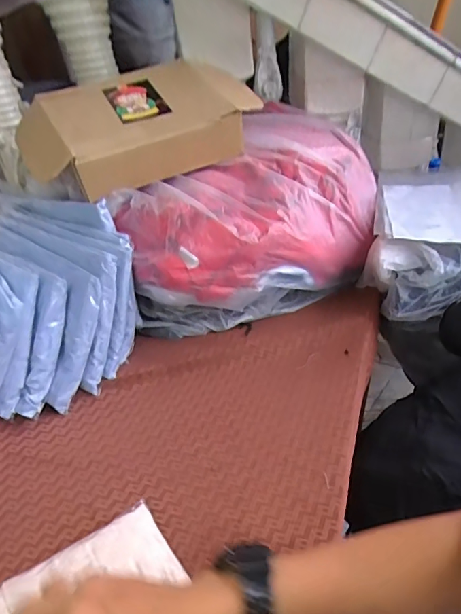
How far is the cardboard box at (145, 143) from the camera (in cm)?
75.5
